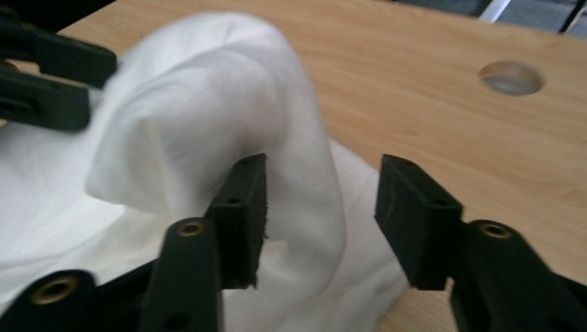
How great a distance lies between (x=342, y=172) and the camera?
21.9cm

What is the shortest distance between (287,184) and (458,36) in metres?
0.292

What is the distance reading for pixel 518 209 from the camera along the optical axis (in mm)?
191

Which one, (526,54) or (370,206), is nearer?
(370,206)

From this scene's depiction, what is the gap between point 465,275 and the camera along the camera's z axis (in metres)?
0.068

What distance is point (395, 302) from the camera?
168 millimetres

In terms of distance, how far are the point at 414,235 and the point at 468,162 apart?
0.169 metres

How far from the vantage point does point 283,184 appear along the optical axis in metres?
0.120

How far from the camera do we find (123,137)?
0.093 m

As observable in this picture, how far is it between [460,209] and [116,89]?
0.577ft

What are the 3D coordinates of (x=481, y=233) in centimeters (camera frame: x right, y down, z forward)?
(4.3, 1.5, 6.8)

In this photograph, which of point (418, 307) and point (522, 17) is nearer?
point (418, 307)

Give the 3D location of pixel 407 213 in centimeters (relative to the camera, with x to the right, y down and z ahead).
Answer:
(3.2, 1.3, 8.3)

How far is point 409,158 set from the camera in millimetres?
225

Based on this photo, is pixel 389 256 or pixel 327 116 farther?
pixel 327 116

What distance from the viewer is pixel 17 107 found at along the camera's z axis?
0.129 meters

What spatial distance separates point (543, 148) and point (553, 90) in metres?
0.069
